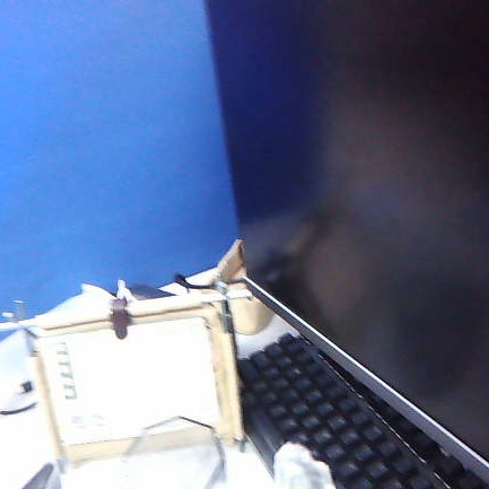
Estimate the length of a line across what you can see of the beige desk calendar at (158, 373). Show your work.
Physical size ≈ 19.7 cm
Opposite edges: (38, 390), (234, 364)
Size in the image = √((234 - 38)² + (390 - 364)²) = 198 px
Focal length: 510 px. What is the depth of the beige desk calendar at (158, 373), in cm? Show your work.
Distance = focal length × physical size / size in the image = 510 × 19.7 / 198 = 50.7 cm
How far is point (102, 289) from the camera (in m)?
0.69
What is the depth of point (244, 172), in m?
0.42
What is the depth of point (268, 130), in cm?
36.9
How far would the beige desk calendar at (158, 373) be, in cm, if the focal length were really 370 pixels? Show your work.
Distance = focal length × physical size / size in the image = 370 × 19.7 / 198 = 36.8 cm
